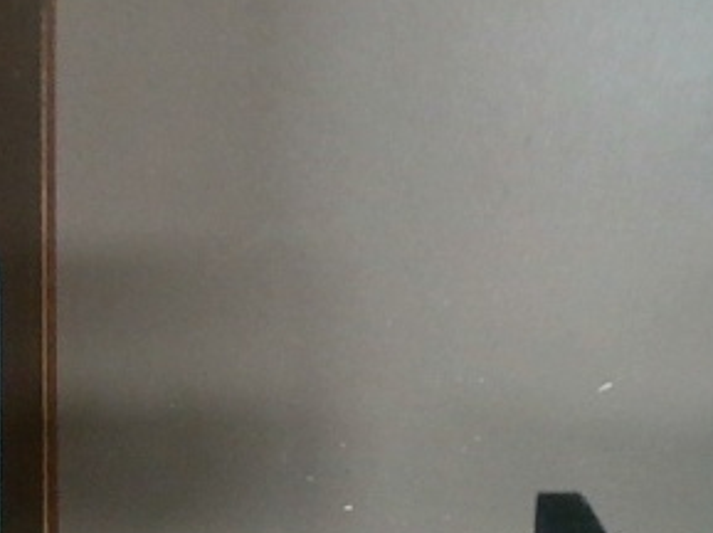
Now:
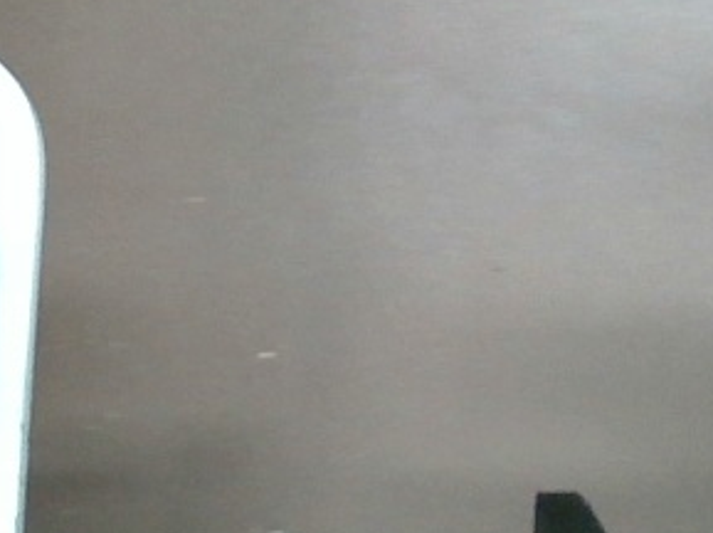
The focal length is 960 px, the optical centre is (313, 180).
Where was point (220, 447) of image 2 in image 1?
[570, 464]
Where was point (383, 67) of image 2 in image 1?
[701, 133]
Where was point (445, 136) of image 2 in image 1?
out of view
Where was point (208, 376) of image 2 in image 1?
[558, 404]
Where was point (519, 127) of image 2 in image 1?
out of view
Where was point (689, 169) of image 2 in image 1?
out of view
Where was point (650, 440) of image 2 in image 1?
out of view
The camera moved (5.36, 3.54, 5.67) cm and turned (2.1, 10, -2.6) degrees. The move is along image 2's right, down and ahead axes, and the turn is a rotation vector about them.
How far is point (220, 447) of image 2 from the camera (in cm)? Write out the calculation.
Match in image 1: (570, 464)
Lens distortion: small
With the camera's turn undone = (570, 464) rotated by (-2.1, -10, 2.6) degrees = (385, 501)
Disparity in x = 385 - 220 = 165 px
Pixels from centre = 385 - 313 = 72 px
Depth = (focal length * move right - pixels from centre * move ahead) / disparity = (960 * 5.36 - 72 * 5.67) / 165 = (5145.6 - 408.24) / 165 = 4737.36 / 165 = 28.7 cm
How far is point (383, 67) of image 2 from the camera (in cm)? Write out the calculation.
Match in image 1: (701, 133)
Lens distortion: small
With the camera's turn undone = (701, 133) rotated by (-2.1, -10, 2.6) degrees = (518, 183)
Disparity in x = 518 - 383 = 135 px
Pixels from centre = 518 - 313 = 205 px
Depth = (focal length * move right - pixels from centre * move ahead) / disparity = (960 * 5.36 - 205 * 5.67) / 135 = (5145.6 - 1162.35) / 135 = 3983.25 / 135 = 29.5 cm
